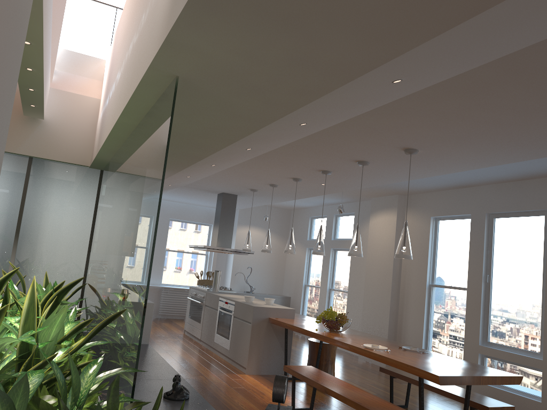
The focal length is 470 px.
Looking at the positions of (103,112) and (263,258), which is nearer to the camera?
(103,112)

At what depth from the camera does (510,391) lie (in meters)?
5.52

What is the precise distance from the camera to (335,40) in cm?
191

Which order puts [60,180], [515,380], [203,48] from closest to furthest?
[203,48] → [515,380] → [60,180]

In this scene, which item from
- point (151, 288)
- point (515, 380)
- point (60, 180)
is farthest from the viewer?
point (151, 288)

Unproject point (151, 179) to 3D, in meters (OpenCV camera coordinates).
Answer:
(-0.68, -0.14, 2.64)

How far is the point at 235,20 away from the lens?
184 cm

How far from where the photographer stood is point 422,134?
12.5 feet

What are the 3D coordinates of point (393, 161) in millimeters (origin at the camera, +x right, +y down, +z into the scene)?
(1213, -440, 4790)

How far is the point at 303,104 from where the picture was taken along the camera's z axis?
8.83 feet

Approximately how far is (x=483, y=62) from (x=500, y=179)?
3767mm

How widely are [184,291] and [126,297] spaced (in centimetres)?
777

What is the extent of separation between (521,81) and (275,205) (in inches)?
315

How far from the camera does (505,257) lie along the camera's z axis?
232 inches

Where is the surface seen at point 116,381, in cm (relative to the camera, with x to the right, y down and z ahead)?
(-65, 73, 195)

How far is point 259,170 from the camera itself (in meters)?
5.98

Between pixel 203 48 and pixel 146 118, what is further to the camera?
pixel 146 118

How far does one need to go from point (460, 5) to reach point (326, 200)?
748 centimetres

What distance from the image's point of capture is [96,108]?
18.4 feet

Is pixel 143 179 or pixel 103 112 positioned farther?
pixel 103 112

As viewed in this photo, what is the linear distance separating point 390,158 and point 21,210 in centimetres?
404

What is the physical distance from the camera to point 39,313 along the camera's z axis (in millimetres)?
3649

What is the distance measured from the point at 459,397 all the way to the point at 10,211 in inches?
195
